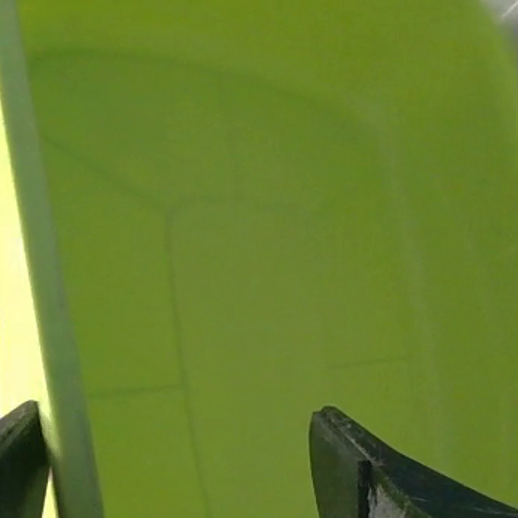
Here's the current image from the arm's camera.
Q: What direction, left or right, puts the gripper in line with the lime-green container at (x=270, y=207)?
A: In this image, the lime-green container at (x=270, y=207) sits on the gripper's right.
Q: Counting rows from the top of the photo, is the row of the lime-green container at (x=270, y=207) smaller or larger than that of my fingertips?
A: The row number is smaller for the lime-green container at (x=270, y=207).
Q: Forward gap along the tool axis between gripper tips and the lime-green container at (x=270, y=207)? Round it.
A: The forward offset of the lime-green container at (x=270, y=207) from the gripper's fingertips along the gripper's axis is 0.13 metres.
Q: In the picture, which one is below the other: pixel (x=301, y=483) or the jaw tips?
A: In the picture, pixel (x=301, y=483) is below the jaw tips.
